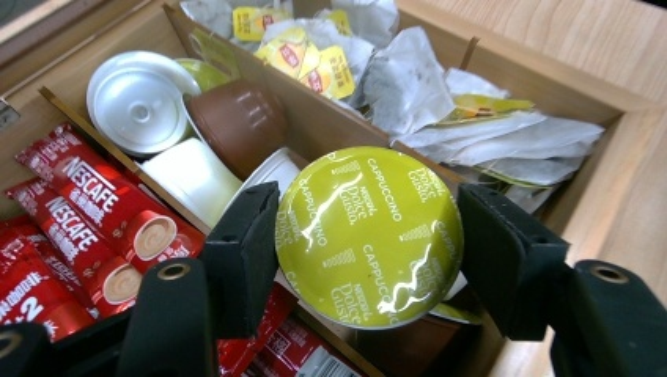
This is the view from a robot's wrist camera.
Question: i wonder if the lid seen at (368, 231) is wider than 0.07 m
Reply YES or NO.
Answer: NO

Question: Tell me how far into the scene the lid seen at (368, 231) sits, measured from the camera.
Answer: I'd say 3.2 in.

